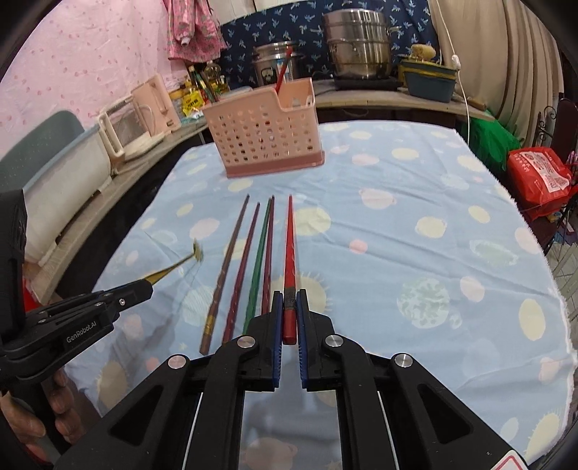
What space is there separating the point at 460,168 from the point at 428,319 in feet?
0.95

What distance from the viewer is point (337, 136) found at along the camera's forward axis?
1.435ft

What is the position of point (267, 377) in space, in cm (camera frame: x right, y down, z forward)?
(-0.7, 4.4, 6.4)

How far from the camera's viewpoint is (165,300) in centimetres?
22.9

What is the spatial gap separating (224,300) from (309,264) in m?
0.09

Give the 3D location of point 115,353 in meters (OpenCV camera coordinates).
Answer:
(-0.214, 0.134, 0.185)

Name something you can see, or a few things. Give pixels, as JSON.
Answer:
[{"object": "red chopstick", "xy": [289, 239]}]

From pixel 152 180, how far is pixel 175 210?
1.394 feet

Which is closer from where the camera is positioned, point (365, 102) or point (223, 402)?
point (223, 402)

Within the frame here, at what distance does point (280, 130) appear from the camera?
32.5cm

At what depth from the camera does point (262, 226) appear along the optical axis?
0.28 metres

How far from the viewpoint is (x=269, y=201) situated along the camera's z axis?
0.31 metres

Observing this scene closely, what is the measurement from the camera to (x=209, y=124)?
331 millimetres

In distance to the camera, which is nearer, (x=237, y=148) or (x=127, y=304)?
(x=127, y=304)

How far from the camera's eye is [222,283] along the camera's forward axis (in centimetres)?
23.0

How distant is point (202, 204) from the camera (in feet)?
1.17

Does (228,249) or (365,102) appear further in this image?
(365,102)

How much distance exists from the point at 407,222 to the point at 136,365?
1.139ft
